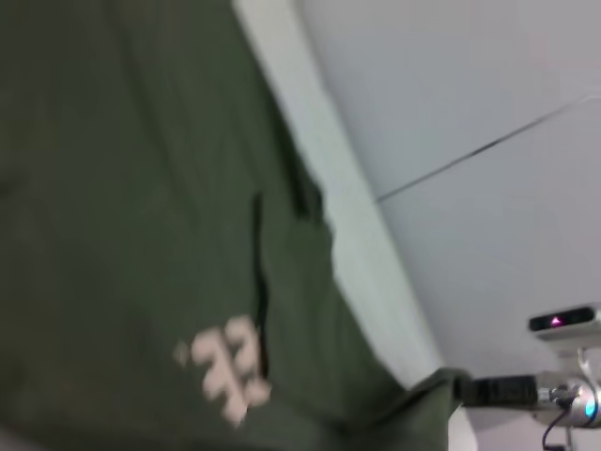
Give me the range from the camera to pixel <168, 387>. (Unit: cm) 30.4
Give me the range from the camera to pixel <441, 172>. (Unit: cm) 93.9
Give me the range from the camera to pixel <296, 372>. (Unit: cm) 42.8
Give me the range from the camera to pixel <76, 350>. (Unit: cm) 26.1
